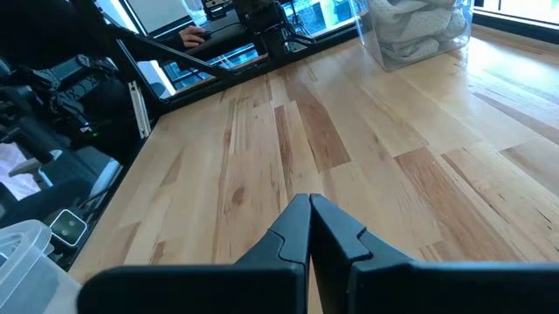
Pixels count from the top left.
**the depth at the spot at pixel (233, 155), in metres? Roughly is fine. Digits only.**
0.46

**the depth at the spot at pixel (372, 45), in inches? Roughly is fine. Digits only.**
21

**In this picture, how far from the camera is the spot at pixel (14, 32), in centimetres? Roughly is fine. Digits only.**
69

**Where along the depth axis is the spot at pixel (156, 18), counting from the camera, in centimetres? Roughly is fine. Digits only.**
309

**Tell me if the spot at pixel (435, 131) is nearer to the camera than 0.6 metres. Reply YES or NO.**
YES

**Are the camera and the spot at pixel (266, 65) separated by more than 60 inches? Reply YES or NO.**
NO

